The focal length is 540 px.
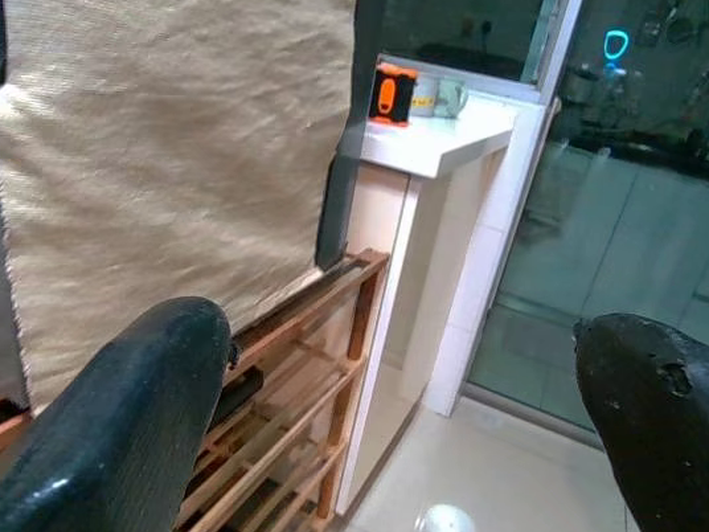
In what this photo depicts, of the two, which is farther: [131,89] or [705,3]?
[705,3]

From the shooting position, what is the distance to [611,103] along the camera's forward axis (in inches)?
42.85

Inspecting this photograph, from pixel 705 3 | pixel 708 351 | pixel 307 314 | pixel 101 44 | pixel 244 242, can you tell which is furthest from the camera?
pixel 705 3

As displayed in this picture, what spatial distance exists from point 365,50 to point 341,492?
2.383 feet

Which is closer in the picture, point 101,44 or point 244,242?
point 101,44

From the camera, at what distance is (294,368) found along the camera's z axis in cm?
71.2

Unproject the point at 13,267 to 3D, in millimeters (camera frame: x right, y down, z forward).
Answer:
(-180, 1, 282)

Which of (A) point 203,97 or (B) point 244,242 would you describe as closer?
(A) point 203,97

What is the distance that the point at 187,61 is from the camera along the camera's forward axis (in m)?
0.324

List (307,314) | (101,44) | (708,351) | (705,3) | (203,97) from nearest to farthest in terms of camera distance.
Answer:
(708,351) < (101,44) < (203,97) < (307,314) < (705,3)

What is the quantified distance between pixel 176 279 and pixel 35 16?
180 millimetres

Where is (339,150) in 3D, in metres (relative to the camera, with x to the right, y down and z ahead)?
(-0.015, -0.118, 0.549)

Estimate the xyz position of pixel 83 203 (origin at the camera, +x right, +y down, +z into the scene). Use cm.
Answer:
(-14.9, -3.5, 29.5)

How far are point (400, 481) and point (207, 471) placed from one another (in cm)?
61.1

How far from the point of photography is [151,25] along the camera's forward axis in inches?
11.65

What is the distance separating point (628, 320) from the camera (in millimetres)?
86

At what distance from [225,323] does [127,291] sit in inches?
10.63

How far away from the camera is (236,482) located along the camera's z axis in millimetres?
603

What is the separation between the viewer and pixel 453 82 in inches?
40.04

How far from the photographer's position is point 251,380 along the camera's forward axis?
57.8 centimetres

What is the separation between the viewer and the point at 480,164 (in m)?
0.989

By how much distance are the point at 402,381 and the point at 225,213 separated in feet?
2.228

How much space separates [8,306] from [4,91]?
0.113m
